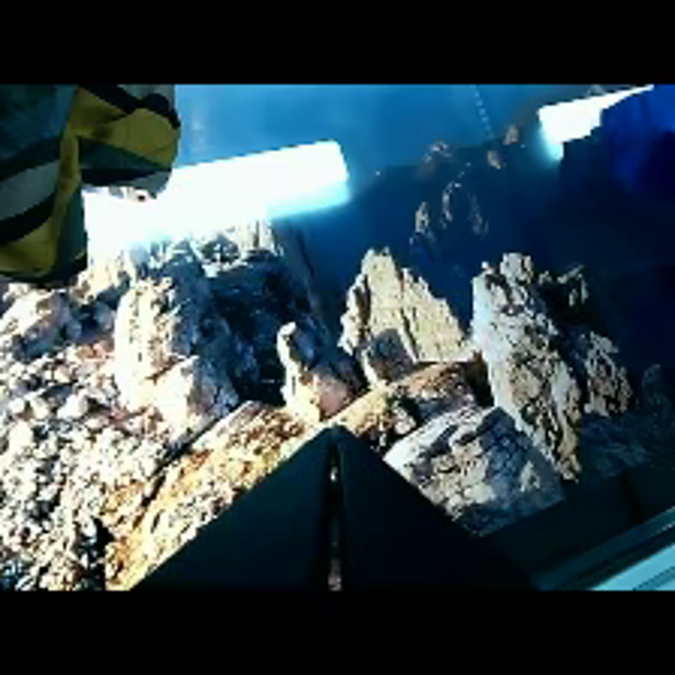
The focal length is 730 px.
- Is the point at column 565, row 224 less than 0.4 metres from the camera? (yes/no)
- No
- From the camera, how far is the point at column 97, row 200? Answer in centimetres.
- Approximately 45.0 centimetres.
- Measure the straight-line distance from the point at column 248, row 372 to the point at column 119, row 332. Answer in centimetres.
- Around 8.2 centimetres.
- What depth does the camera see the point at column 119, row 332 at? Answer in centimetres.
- 43.1 centimetres from the camera.
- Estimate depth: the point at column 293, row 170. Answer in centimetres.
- Roughly 48.8 centimetres from the viewpoint.
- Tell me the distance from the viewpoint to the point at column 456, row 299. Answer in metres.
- The depth is 0.511 metres.
